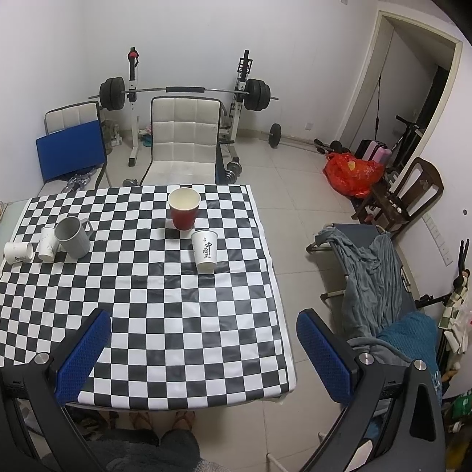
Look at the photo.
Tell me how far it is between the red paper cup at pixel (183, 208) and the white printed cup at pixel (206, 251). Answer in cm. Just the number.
13.0
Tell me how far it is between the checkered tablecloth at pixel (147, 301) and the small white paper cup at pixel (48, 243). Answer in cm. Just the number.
35.9
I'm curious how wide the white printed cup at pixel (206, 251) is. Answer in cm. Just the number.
6.2
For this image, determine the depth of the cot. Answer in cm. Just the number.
126.2
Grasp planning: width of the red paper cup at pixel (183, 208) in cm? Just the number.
7.6
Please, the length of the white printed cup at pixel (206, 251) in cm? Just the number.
12.3
